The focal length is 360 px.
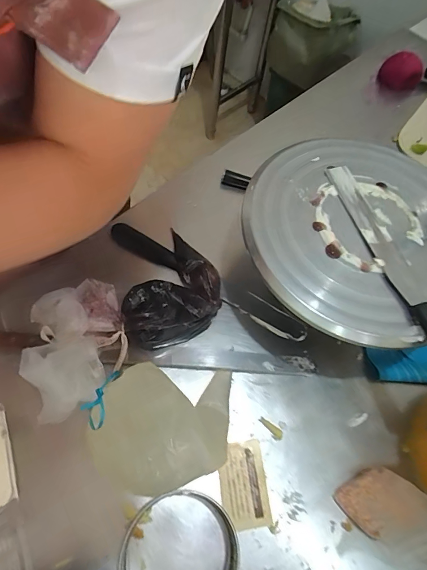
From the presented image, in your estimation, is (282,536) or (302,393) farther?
(302,393)

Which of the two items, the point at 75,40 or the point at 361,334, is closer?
the point at 75,40

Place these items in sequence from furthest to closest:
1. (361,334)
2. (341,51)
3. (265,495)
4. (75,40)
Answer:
(341,51), (265,495), (361,334), (75,40)

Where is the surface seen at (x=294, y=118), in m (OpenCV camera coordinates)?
(0.258, -0.530, 1.160)

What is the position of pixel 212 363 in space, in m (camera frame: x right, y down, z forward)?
(-0.002, 0.104, 0.485)

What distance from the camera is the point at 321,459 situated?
1.448 feet

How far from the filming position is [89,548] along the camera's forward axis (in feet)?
1.244

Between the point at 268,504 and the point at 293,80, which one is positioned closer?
the point at 268,504

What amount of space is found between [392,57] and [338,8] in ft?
2.445

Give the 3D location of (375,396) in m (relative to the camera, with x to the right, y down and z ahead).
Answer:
(0.218, 0.150, 0.491)

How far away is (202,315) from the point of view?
470 millimetres

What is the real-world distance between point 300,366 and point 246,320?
97mm

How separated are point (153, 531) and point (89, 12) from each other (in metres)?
0.453

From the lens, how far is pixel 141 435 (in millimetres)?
384

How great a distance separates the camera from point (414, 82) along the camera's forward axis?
0.861m

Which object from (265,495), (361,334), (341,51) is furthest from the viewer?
(341,51)

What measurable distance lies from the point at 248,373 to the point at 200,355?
0.068 m

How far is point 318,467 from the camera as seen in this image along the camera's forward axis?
1.431 ft

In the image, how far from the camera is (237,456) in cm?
43.1

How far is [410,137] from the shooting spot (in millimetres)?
763

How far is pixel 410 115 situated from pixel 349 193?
0.538 meters

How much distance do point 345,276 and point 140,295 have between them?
0.818ft

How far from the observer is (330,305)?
39.4 centimetres
